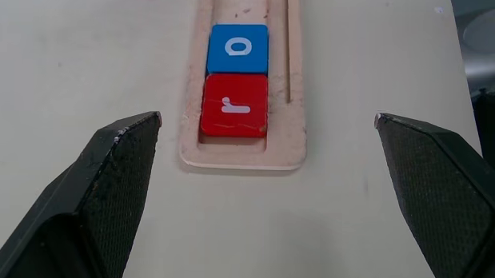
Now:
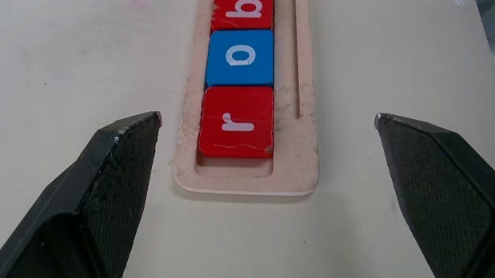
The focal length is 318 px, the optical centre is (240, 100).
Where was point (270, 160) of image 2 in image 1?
[264, 138]
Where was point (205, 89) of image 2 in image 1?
[207, 76]
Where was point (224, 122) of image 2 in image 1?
[223, 105]
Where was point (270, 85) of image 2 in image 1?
[265, 74]
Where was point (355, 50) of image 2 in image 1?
[340, 45]
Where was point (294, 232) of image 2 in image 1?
[284, 200]
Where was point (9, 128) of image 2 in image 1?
[24, 108]
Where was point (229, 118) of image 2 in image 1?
[228, 102]
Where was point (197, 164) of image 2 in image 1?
[199, 142]
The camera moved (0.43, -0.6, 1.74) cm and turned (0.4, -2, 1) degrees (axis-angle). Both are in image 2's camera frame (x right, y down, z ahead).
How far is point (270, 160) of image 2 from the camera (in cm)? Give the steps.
Same point in image 1: (264, 138)
Lens distortion: small
With the camera's turn undone = (264, 138) rotated by (-0.4, 2, -1) degrees = (276, 140)
Shift in y = 140 - 160 = -20 px
Pixels from centre = 140 - 100 = 40 px
Depth = (focal length * move down - pixels from centre * move ahead) / shift = (318 * (-0.6) - 40 * 1.74) / (-20) = (-190.8 - 69.6) / (-20) = -260.4 / (-20) = 13.0 cm
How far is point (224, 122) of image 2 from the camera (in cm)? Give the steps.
Same point in image 1: (223, 105)
Lens distortion: small
With the camera's turn undone = (223, 105) rotated by (-0.4, 2, -1) degrees = (234, 107)
Shift in y = 107 - 122 = -15 px
Pixels from centre = 107 - 100 = 7 px
Depth = (focal length * move down - pixels from centre * move ahead) / shift = (318 * (-0.6) - 7 * 1.74) / (-15) = (-190.8 - 12.18) / (-15) = -202.98 / (-15) = 13.5 cm
